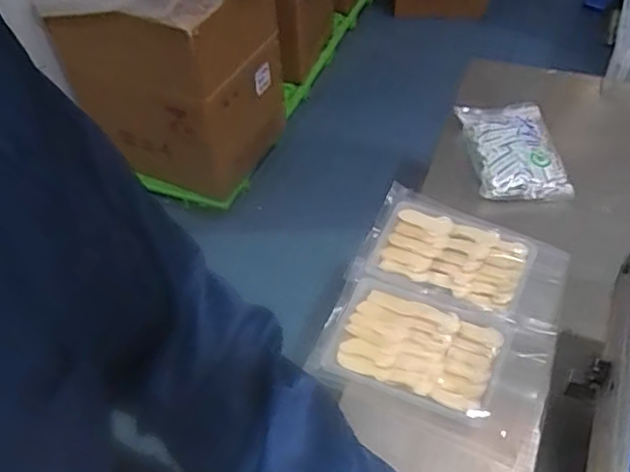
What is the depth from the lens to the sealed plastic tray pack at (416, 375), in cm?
72.0
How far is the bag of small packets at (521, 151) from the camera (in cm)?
97.4
